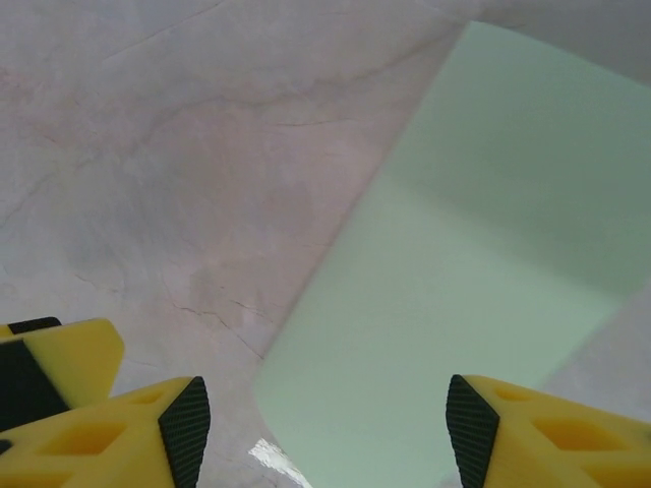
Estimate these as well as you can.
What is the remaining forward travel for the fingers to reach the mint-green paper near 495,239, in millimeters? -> 71 millimeters
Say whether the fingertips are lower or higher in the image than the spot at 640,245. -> lower
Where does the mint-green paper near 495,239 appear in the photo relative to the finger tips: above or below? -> above
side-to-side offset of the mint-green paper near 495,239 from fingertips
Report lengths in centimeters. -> 6.5 centimeters to the right
